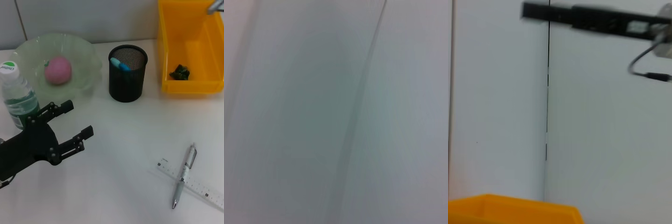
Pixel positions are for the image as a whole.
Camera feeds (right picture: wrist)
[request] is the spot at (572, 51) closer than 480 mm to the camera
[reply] no
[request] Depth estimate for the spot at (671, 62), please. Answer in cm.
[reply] 83.5 cm
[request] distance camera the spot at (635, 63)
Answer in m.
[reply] 0.870 m
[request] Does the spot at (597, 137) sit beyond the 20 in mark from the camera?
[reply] yes
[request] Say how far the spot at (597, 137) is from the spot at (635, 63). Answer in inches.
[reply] 7.8 in
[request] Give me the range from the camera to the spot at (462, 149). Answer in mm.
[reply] 609 mm
